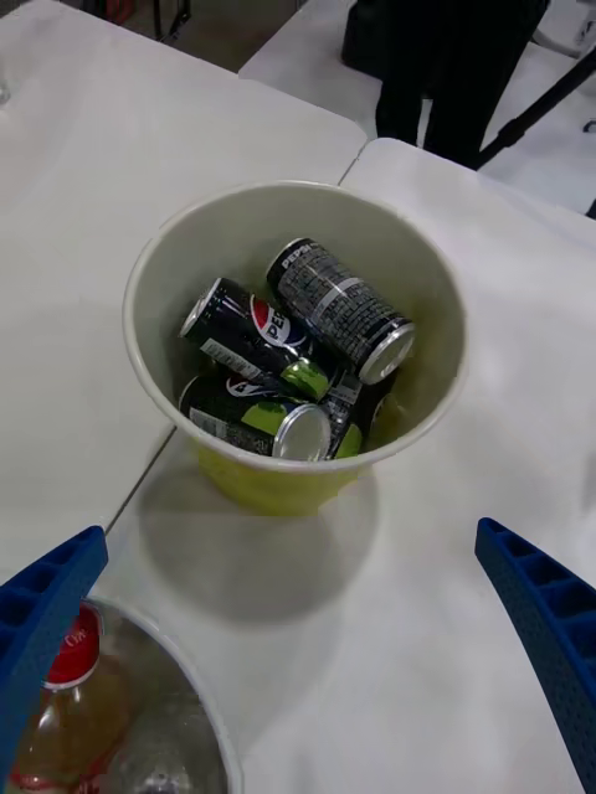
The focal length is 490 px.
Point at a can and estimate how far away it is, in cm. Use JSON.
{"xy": [369, 335], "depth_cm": 31.0}
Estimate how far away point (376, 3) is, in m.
1.929
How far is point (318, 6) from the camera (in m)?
2.303
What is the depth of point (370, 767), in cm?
38.2
